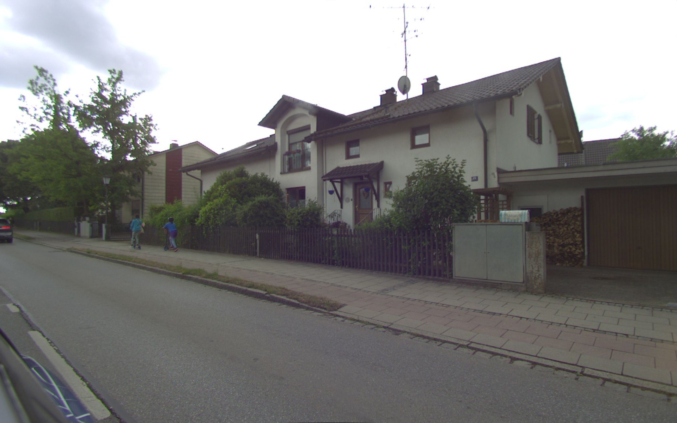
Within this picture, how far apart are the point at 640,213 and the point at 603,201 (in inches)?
34.1

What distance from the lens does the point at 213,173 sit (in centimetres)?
2291

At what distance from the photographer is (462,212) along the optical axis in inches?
290

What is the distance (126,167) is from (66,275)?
895 inches

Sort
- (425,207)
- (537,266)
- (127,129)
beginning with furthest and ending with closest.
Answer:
(127,129), (425,207), (537,266)

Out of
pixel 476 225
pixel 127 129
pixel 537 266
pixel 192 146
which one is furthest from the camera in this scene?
pixel 192 146

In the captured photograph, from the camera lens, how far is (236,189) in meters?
15.3

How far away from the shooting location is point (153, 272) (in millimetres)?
9799

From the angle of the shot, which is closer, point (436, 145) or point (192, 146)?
point (436, 145)

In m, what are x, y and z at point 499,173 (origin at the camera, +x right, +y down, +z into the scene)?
(5.15, -1.12, 10.92)

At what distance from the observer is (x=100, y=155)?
29.7 meters

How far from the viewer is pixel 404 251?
8.60 meters

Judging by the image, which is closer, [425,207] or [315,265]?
[425,207]

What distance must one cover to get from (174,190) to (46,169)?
9.85 meters

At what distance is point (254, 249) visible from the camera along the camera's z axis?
12011 millimetres

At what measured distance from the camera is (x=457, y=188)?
7.72 meters

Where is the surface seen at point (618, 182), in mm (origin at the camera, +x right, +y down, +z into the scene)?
(8068, -755, 9954)

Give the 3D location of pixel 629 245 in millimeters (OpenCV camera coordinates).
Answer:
(8299, 953, 9848)

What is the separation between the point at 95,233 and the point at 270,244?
70.1 ft

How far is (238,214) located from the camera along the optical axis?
13.0m

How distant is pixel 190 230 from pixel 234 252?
137 inches

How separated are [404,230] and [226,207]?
8.41 metres

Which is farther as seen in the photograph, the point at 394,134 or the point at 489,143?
the point at 394,134
